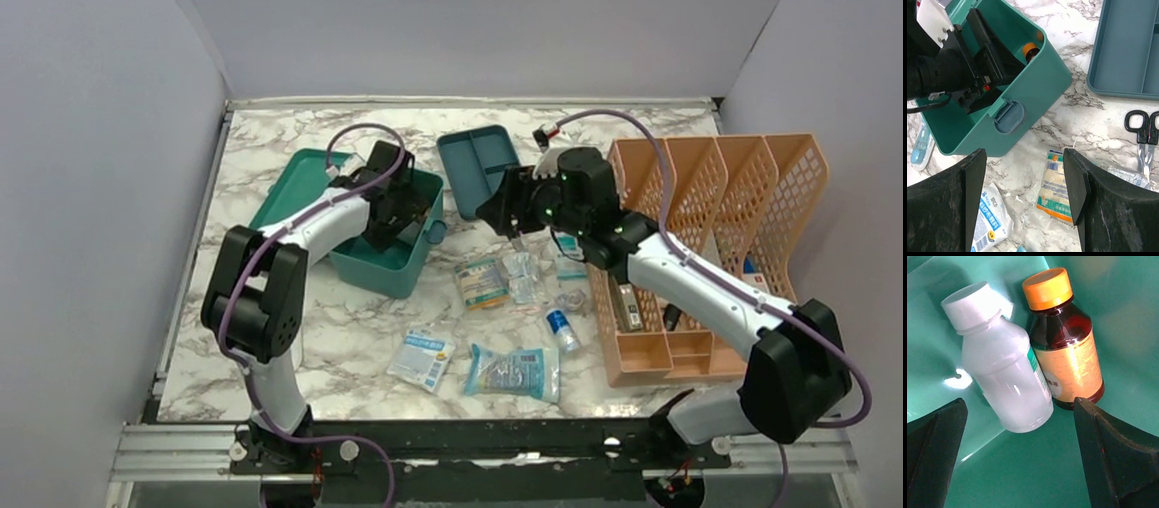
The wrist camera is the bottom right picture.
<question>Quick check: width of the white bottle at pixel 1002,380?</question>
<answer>4.2cm</answer>
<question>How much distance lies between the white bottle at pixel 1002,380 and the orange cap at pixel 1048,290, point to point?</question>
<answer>5.9cm</answer>
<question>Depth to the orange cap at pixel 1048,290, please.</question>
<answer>12.7cm</answer>
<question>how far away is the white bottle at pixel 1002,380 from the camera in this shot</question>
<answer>13.5cm</answer>
